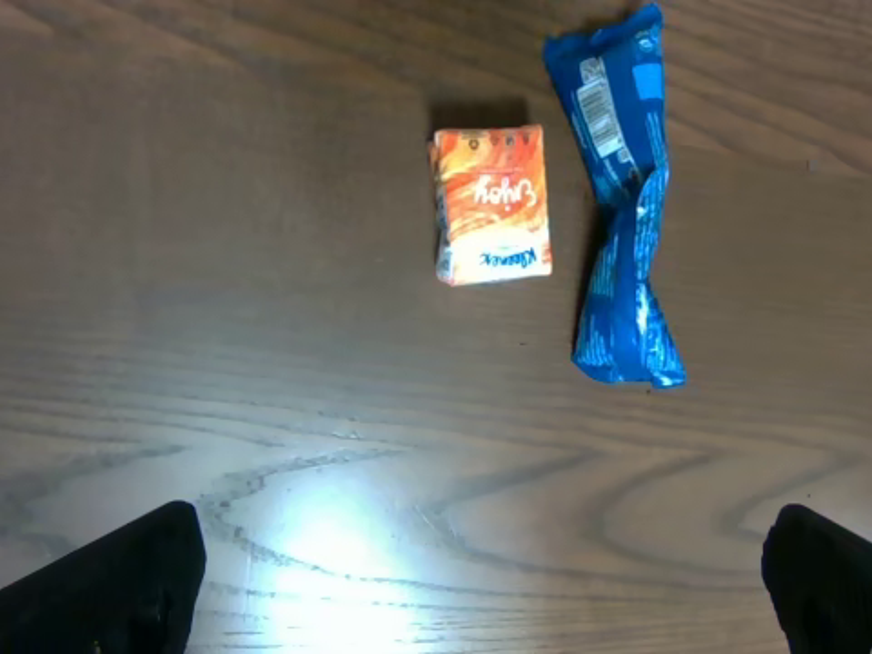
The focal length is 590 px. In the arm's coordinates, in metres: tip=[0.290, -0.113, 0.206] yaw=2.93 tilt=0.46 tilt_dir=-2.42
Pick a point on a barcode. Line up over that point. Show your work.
Barcode: pixel (594, 100)
Where the gripper would land: (360, 356)
Gap right in the image ≈ 0.113 m
Gap up in the image ≈ 0.128 m
Image right, in the arm's axes = (cos(yaw), sin(yaw)) = (cos(2.93), sin(2.93)) = (-0.978, 0.210)
Image up, in the arm's axes = (-sin(yaw), cos(yaw)) = (-0.210, -0.978)
Move = gap right · image right + gap up · image up = 0.113 · (-0.978, 0.210) + 0.128 · (-0.210, -0.978) = (-0.137, -0.101) m
Target = tip + move = (0.290, -0.113) + (-0.137, -0.101) = (0.153, -0.214) m
Length of the move = √((-0.137)² + (-0.101)²) = 0.170 m
Lined up before moving (within 0.02 m)? 0.170 ≥ 0.02, so no
